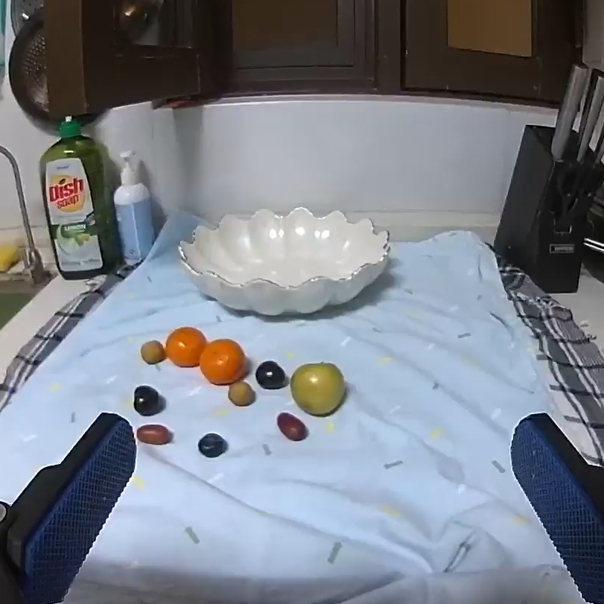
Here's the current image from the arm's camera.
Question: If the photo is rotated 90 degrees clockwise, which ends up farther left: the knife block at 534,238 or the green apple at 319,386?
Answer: The green apple.

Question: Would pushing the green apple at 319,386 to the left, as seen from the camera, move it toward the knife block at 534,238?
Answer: No.

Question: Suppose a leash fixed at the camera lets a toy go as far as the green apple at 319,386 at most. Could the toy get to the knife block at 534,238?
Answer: No.

